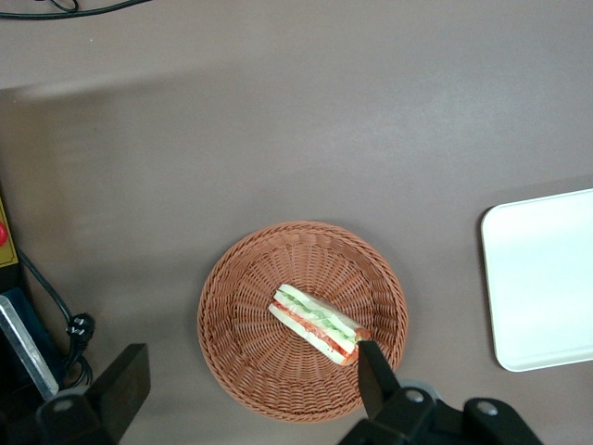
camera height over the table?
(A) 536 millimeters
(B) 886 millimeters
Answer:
(A) 536 millimeters
